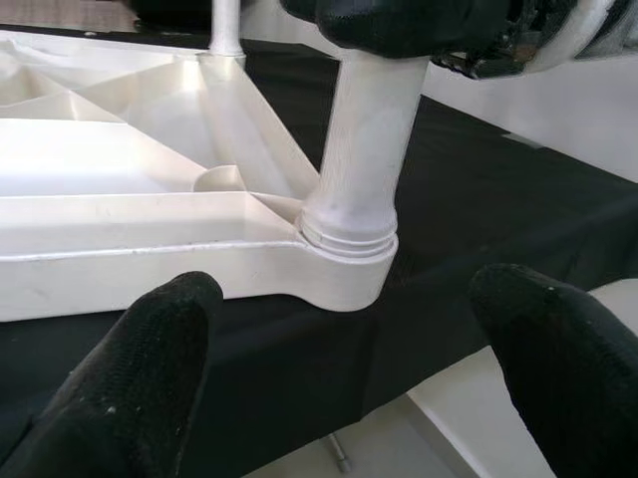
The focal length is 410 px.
What distance separates pixel x=572, y=345 from the camera?
(1) 12 millimeters
(2) 68 millimeters
(3) 22 millimeters
(4) 38 millimeters
(2) 68 millimeters
Along the viewing direction, how far away is pixel x=359, y=378?
(1) 505 millimeters
(2) 268 millimeters
(2) 268 millimeters
For this image, determine the depth of pixel x=548, y=432.
(1) 326 millimeters
(2) 71 millimeters
(3) 152 millimeters
(2) 71 millimeters
closest to cam between pixel x=176, y=292 and pixel x=419, y=350?
(1) pixel x=176, y=292
(2) pixel x=419, y=350
(1) pixel x=176, y=292
